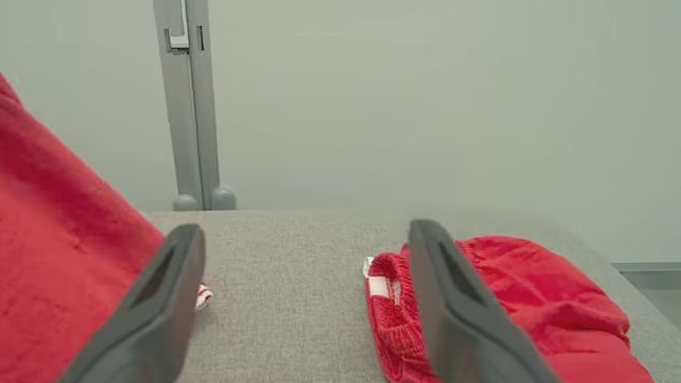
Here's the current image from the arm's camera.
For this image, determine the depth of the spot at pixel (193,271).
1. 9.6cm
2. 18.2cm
1.
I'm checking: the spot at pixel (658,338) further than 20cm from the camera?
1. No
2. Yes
2.
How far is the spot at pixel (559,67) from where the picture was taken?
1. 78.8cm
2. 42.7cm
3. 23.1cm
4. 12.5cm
1.
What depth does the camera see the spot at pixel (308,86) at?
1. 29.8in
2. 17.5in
1.
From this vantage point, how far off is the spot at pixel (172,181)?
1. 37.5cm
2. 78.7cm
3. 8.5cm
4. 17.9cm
2.
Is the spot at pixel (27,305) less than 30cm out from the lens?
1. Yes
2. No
1.
